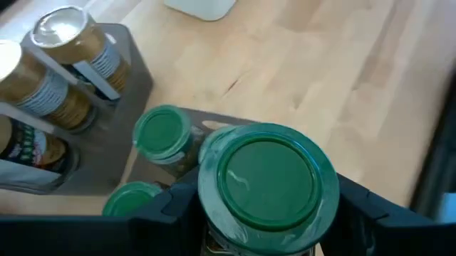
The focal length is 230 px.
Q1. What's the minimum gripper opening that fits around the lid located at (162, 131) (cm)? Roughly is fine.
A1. Around 4 centimeters.

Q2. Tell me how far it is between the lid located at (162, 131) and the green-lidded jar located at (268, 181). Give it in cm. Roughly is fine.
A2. Around 11 centimeters.

